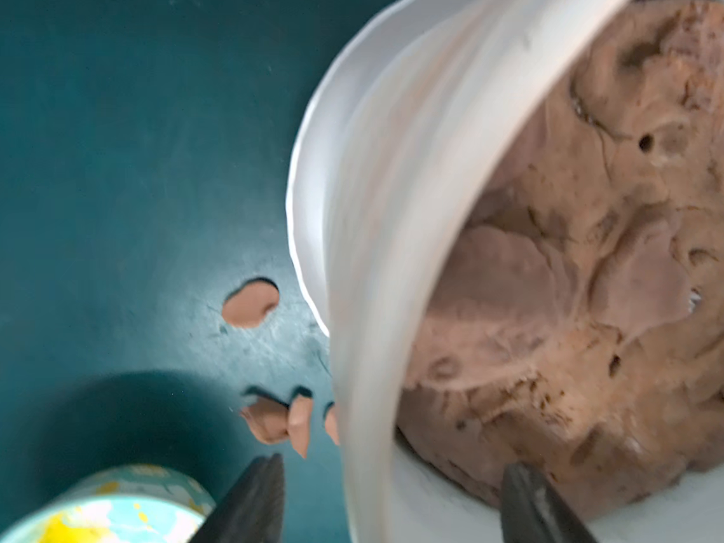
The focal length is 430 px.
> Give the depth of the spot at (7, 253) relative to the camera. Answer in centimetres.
~22.5 centimetres
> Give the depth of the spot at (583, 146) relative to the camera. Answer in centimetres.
~12.2 centimetres
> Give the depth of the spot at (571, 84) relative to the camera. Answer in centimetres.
~11.8 centimetres
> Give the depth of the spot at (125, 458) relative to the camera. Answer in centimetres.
~27.1 centimetres
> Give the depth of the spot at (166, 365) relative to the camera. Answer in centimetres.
~25.4 centimetres
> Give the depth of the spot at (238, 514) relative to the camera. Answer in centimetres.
~7.9 centimetres
